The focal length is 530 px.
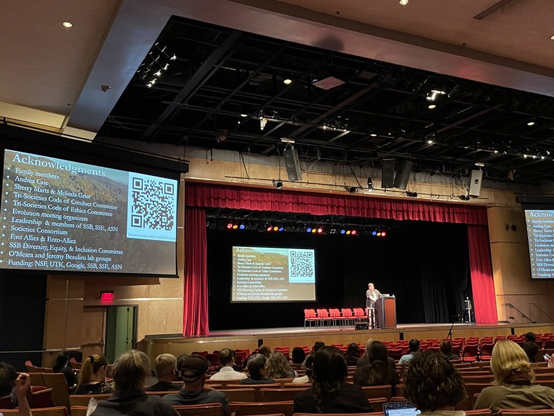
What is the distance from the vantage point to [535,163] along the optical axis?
15.5 meters

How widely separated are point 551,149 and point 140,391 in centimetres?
1429

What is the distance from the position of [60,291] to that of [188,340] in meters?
2.92

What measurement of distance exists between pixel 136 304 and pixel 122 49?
21.9 ft

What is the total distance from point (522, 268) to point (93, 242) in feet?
45.4

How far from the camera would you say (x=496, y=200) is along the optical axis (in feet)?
56.1

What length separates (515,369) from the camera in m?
2.95

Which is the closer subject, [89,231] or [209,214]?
[89,231]

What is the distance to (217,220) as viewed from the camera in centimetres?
1651

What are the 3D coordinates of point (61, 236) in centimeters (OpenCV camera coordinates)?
(-353, 47, 876)

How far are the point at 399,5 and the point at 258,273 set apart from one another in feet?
38.6

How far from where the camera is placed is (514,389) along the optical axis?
2.89 metres

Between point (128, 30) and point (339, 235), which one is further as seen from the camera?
point (339, 235)

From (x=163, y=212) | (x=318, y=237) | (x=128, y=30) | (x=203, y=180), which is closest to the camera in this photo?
(x=128, y=30)

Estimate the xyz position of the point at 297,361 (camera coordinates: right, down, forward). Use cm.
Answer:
(30, 219, 751)

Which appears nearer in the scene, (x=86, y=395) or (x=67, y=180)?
(x=86, y=395)

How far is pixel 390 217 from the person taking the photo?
1584 cm

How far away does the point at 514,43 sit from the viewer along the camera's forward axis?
278 inches

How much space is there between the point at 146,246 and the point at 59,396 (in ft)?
17.7

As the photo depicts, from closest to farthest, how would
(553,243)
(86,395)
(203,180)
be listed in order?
(86,395) < (203,180) < (553,243)

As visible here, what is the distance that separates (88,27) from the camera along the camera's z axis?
21.9 ft

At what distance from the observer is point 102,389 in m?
4.78

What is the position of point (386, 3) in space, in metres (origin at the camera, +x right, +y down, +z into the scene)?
(1.29, -2.39, 6.13)
